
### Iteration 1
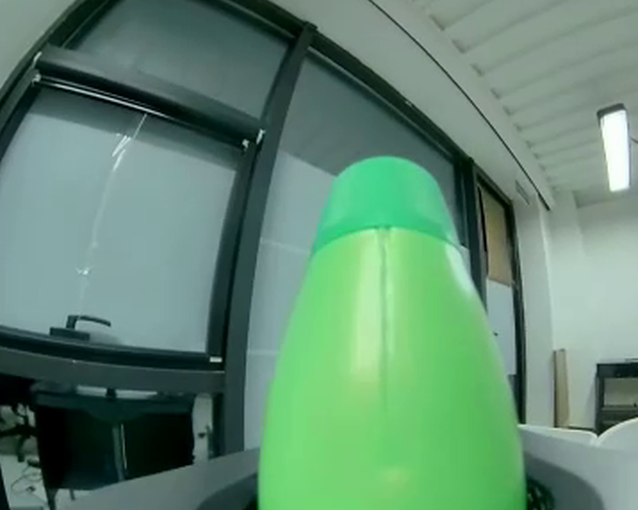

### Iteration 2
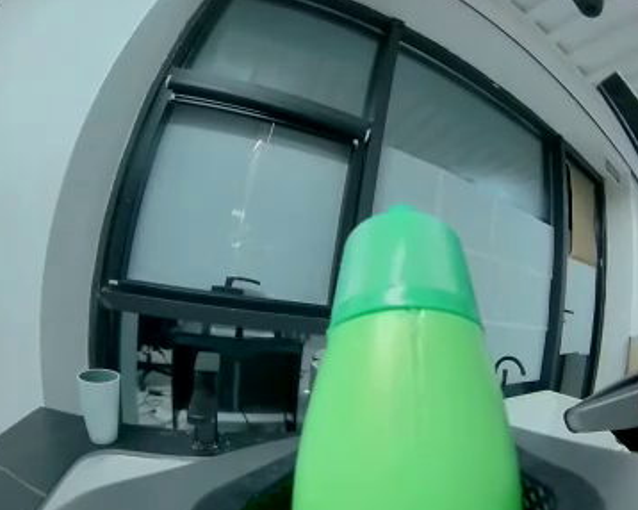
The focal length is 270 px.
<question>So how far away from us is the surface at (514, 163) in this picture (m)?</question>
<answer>1.5</answer>
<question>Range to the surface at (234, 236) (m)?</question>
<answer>1.0</answer>
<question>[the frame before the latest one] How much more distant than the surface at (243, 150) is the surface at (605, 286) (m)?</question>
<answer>0.8</answer>
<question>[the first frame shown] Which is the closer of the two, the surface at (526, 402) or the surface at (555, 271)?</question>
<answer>surface at (526, 402)</answer>
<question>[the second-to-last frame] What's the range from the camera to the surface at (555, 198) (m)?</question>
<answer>2.4</answer>
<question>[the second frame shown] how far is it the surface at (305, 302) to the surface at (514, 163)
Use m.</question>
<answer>1.6</answer>
